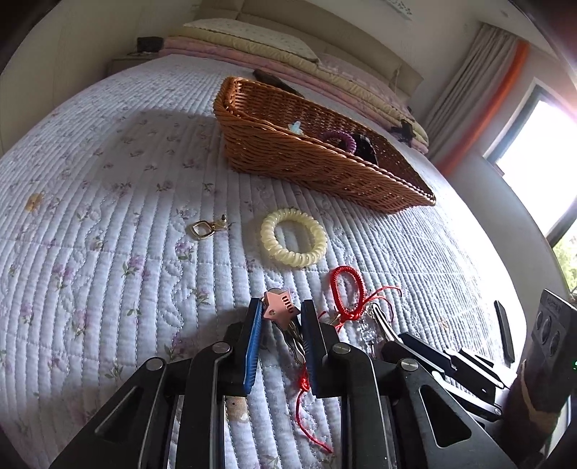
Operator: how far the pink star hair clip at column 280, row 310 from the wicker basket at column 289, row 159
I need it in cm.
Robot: 12.9 centimetres
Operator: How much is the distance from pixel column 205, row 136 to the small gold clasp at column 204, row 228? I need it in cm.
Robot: 13.8 centimetres
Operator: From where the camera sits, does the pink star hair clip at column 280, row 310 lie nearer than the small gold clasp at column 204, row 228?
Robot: yes
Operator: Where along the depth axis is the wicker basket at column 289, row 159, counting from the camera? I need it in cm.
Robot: 18.4 centimetres
